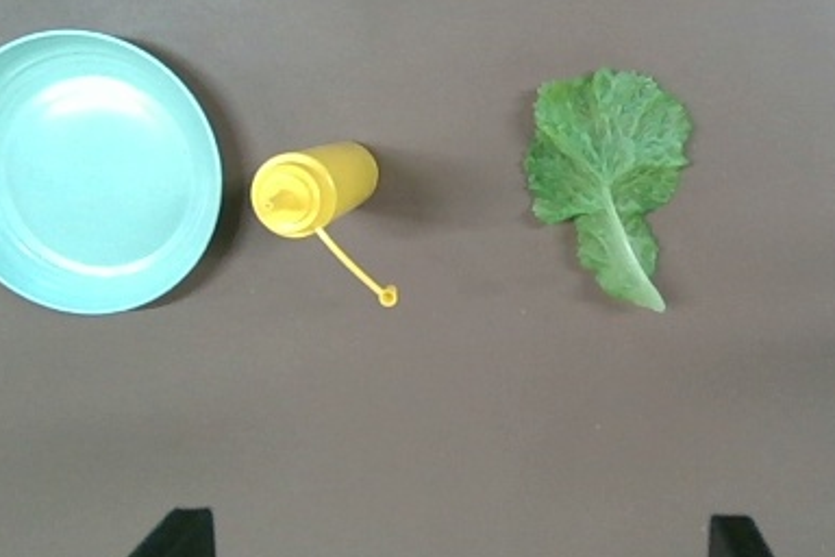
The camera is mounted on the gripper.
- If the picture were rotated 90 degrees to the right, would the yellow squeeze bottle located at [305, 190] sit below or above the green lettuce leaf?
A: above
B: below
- A
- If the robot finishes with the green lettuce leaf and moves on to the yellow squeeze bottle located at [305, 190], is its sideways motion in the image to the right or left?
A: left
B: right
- A
